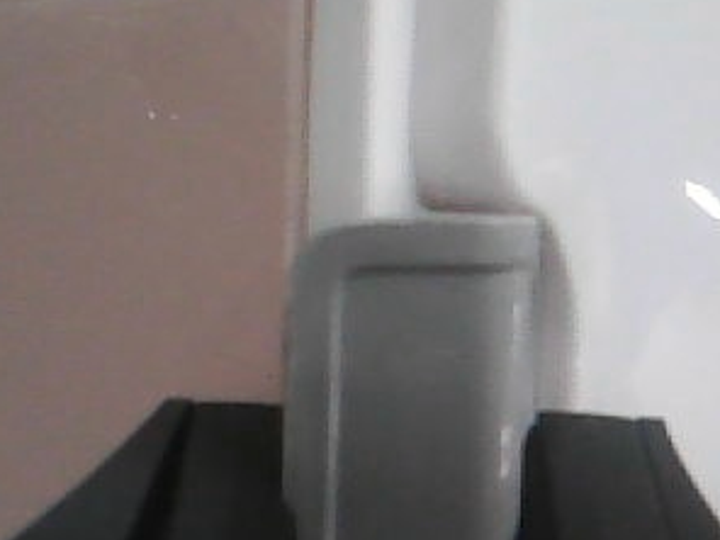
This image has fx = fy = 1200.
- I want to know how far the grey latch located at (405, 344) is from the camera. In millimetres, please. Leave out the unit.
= 105
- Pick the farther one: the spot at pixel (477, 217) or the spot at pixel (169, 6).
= spot at pixel (169, 6)
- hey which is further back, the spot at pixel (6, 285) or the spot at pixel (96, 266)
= spot at pixel (6, 285)
